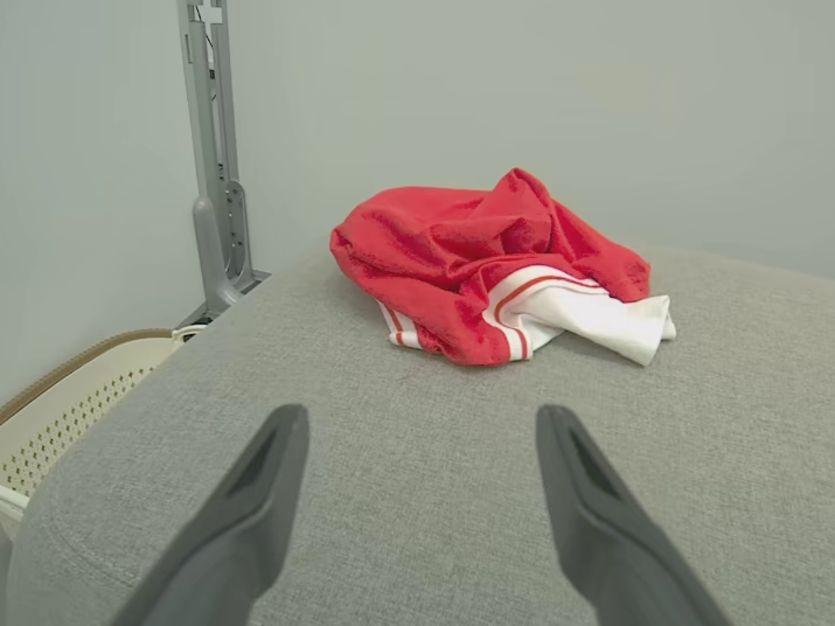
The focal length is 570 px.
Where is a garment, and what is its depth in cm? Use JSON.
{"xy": [488, 271], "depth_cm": 35.1}
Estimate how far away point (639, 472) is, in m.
0.273
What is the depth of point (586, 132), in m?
0.771
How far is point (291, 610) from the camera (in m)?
0.230
